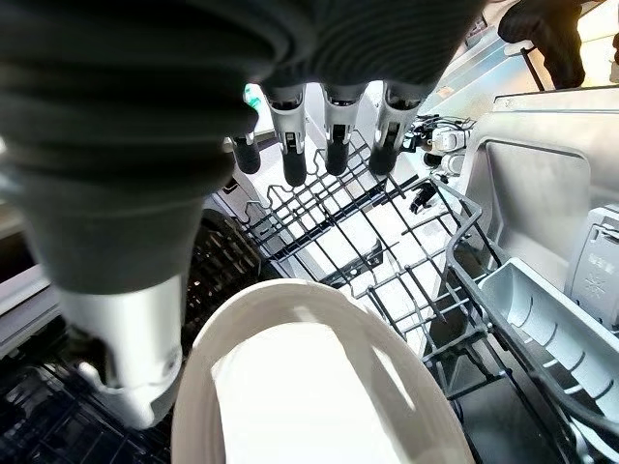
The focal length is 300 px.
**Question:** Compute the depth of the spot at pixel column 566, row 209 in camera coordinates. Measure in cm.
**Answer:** 26.3 cm

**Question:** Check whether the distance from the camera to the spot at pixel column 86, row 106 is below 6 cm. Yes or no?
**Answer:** yes

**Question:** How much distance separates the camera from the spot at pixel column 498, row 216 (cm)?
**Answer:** 36.8 cm

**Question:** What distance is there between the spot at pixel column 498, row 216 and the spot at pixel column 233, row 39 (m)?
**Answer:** 0.409 m

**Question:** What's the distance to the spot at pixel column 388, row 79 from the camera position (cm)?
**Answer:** 7.7 cm

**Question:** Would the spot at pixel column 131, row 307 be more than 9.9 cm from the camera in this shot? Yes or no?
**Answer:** no

